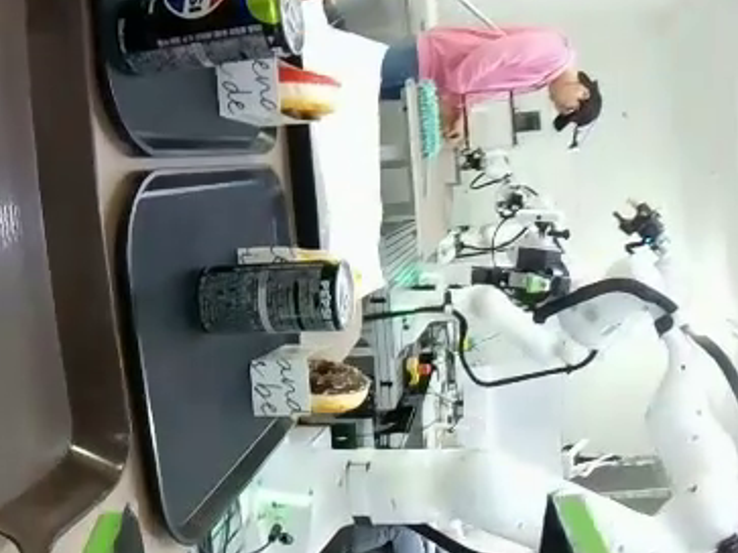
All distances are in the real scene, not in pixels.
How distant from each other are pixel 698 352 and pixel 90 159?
3.021 ft

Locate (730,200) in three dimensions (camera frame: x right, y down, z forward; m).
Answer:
(2.116, -0.442, 3.945)

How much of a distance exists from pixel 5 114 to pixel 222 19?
14.0 centimetres

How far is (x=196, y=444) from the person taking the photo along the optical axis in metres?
0.527

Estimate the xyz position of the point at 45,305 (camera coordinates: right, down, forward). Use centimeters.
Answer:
(-16.5, 1.5, 35.3)

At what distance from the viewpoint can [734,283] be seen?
397.6cm

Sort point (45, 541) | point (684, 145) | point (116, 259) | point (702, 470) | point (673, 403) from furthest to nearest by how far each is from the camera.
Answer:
point (684, 145) → point (673, 403) → point (702, 470) → point (116, 259) → point (45, 541)

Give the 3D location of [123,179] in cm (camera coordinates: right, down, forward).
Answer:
(-15.4, -6.1, 44.4)

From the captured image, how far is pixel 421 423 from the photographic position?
110.61 inches

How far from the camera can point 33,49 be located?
13.44 inches

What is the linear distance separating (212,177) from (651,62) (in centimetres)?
425.4

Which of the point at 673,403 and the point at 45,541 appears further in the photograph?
the point at 673,403

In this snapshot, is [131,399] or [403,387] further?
[403,387]

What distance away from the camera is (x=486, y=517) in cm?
94.9

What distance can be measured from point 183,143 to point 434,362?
8.584 ft

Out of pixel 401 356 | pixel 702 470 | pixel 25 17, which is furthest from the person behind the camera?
pixel 401 356

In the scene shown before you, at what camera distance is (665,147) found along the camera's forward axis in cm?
435.9

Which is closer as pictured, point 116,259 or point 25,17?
point 25,17

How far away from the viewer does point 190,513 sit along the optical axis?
0.506 meters

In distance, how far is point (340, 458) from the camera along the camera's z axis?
3.428 ft

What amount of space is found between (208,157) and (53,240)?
9.36 inches

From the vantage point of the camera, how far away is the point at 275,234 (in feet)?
2.432

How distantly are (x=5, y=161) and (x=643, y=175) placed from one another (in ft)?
15.082
